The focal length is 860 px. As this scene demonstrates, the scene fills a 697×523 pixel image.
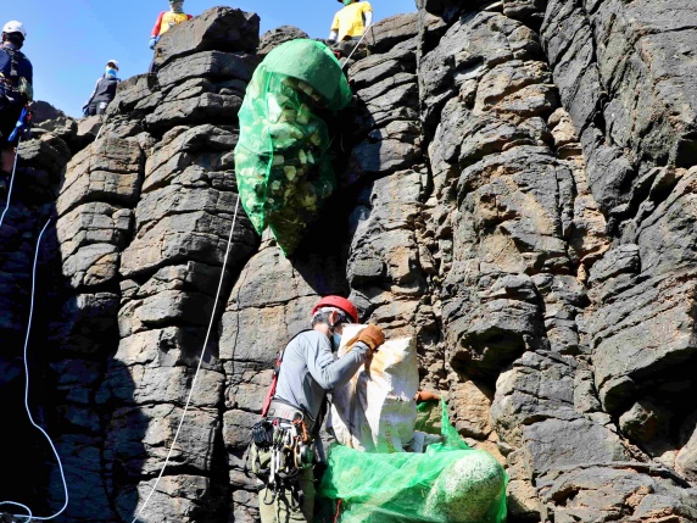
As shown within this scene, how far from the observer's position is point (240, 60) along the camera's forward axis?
12.5 m

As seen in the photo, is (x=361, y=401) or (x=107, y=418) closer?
(x=361, y=401)

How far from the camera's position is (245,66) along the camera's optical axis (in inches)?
494

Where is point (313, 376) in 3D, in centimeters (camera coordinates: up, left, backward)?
(-100, 31, -746)

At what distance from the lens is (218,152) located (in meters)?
12.0

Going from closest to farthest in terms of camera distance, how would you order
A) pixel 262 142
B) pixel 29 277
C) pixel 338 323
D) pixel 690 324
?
pixel 690 324 → pixel 338 323 → pixel 262 142 → pixel 29 277

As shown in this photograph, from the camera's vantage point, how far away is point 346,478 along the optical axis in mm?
7136

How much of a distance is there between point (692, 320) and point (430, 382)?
119 inches

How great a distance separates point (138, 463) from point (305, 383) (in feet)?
13.4

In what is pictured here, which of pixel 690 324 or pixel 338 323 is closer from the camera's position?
pixel 690 324

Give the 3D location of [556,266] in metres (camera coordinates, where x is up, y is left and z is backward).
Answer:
(-0.05, -1.95, -8.34)

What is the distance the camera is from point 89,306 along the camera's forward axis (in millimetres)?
11732

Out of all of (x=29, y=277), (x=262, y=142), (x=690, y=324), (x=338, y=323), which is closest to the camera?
(x=690, y=324)

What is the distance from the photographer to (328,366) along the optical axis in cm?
737

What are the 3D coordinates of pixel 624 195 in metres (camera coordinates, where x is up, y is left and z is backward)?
(0.58, -2.45, -7.97)

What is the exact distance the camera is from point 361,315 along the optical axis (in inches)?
388

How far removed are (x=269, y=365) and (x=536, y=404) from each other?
3.72 meters

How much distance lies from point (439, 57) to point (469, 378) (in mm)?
3786

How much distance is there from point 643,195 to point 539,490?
8.94 ft

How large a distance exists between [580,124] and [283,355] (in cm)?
373

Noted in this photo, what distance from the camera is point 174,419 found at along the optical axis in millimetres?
10441

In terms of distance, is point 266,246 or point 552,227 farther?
point 266,246

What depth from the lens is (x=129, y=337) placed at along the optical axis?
1146 centimetres
